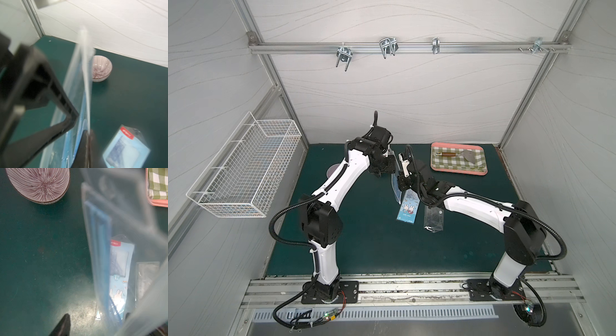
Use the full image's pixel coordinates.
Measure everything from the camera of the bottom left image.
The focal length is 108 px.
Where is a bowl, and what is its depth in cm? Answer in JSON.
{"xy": [38, 182], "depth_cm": 22.7}
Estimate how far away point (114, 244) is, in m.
0.305
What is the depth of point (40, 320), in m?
0.274
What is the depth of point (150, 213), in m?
0.329
